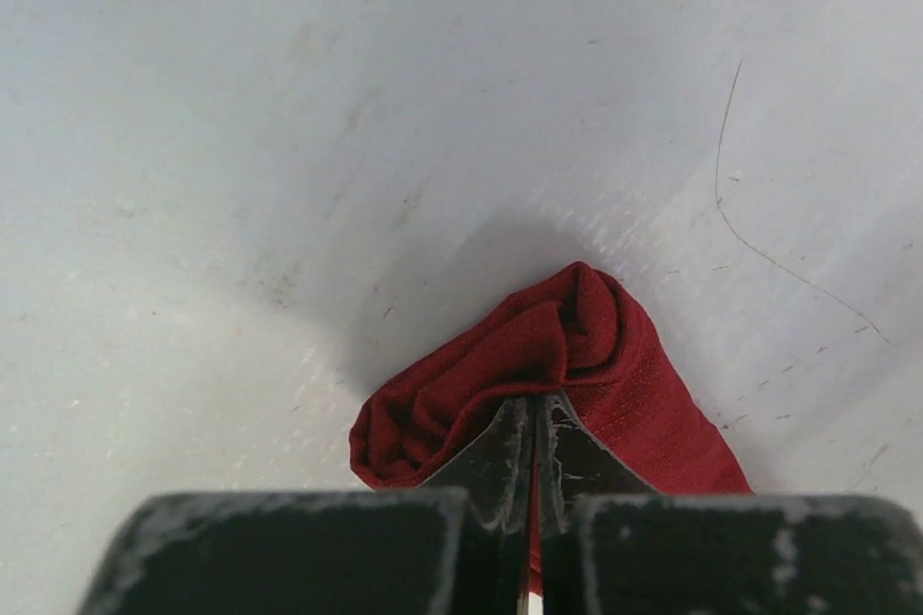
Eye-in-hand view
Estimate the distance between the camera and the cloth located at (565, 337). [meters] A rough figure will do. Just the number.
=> 0.14
